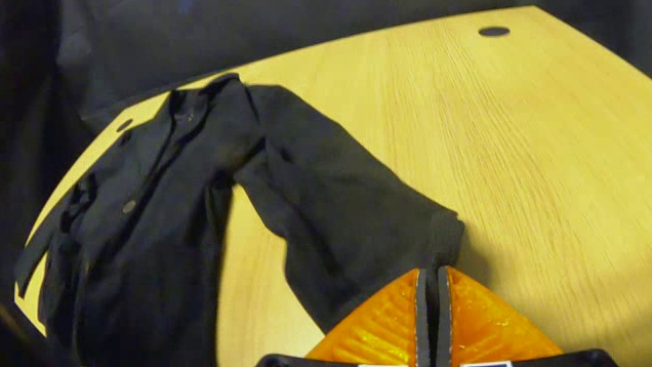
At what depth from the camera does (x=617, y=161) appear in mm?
202

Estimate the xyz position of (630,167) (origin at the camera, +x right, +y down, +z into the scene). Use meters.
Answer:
(0.243, -0.011, 0.191)

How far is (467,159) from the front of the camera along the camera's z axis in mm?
269

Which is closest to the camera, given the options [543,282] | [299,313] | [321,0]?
[543,282]

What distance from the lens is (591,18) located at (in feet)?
1.706

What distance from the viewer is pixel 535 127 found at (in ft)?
0.885

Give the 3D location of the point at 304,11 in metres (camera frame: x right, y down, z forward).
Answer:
(-0.079, -0.466, 0.732)

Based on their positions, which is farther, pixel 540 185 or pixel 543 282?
pixel 540 185

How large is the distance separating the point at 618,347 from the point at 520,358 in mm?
122

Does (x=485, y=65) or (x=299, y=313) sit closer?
(x=299, y=313)

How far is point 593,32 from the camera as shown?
0.542 metres

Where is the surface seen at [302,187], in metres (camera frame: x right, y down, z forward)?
(-0.021, 0.003, 0.299)

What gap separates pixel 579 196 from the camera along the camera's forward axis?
197 millimetres

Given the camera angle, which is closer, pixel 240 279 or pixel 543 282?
pixel 543 282

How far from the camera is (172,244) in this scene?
0.300 metres

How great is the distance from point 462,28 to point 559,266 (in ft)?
1.777

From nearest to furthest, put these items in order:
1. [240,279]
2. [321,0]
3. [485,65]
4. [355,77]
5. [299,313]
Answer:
[299,313], [240,279], [485,65], [355,77], [321,0]

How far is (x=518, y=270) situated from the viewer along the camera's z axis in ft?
0.595

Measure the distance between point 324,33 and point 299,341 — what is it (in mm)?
774

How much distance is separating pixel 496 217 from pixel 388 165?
0.117 m

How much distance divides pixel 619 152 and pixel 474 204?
0.486 ft

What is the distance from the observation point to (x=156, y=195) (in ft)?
1.258

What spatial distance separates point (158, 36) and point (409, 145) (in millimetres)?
936
